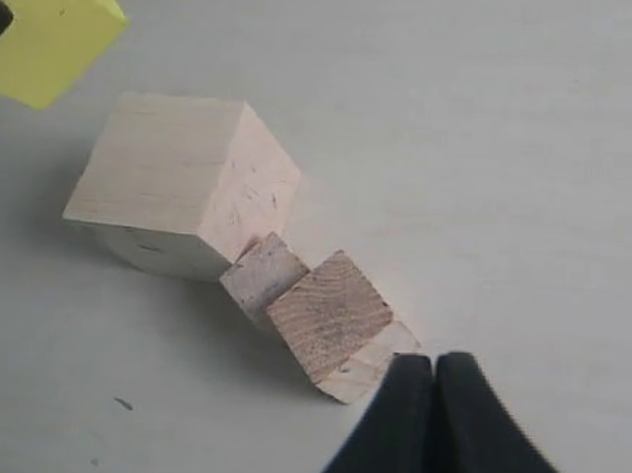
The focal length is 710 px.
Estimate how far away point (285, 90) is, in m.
0.48
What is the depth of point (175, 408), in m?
0.40
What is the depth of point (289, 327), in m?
0.34
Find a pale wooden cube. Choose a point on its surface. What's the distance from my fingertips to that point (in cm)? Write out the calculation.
Where the fingertips would meet: pixel (434, 409), depth ≈ 12.0 cm
Pale wooden cube: pixel (186, 182), depth ≈ 36.1 cm
Ahead = object depth - fingertip depth = 36.1 - 12.0 = 24.1 cm
Right of the fingertips ≈ -12.1 cm
Down from the fingertips ≈ -4.7 cm
Total distance = √(ahead² + right² + down²) = √(24.1² + (-12.1)² + (-4.7)²) = 27.4 cm
